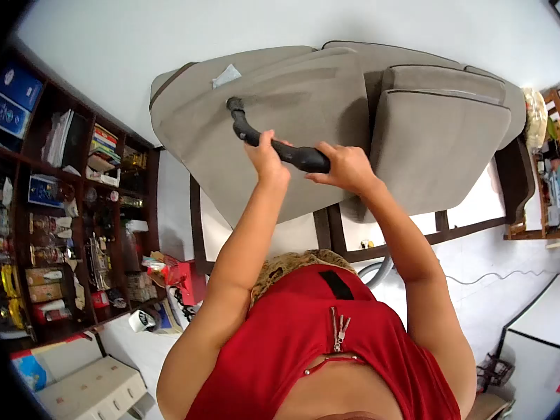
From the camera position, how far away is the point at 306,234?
1.148 metres

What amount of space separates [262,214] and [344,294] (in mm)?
219

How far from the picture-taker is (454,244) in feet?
4.140

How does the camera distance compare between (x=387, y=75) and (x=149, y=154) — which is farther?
(x=149, y=154)

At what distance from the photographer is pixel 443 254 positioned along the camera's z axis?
1304 mm

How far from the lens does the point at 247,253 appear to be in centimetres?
38.8

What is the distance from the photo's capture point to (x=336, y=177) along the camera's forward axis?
396 mm

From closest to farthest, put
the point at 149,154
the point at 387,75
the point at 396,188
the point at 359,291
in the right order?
the point at 359,291
the point at 387,75
the point at 396,188
the point at 149,154

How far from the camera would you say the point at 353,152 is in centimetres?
38.6

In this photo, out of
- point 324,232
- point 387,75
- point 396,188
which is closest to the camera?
point 387,75

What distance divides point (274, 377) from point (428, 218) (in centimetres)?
135.3

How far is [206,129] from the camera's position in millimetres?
695

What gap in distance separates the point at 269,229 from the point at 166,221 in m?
1.507

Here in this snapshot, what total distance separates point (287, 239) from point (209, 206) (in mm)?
514

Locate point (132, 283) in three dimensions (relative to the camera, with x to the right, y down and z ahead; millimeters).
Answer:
(-990, 498, 1123)

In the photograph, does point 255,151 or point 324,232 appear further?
point 324,232

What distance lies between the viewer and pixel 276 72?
0.574 m

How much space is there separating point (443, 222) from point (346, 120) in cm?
101.2

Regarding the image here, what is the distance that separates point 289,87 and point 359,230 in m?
0.863

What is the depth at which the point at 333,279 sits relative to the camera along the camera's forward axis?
1.370ft

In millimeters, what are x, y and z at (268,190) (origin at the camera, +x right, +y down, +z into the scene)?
(-21, -36, 390)

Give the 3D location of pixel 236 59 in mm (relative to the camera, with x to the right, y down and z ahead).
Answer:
(-197, -621, 722)

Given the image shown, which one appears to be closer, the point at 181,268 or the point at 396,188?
the point at 396,188
